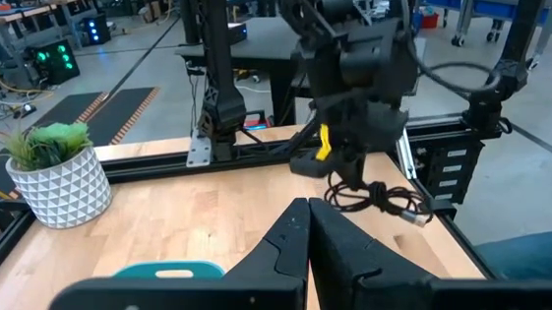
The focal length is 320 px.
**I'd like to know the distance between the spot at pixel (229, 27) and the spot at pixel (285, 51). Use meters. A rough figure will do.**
0.25

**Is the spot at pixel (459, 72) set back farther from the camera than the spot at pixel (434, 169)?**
Yes

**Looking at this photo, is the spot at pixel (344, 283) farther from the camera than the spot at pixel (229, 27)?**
No

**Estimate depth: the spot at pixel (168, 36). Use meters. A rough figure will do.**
6.09

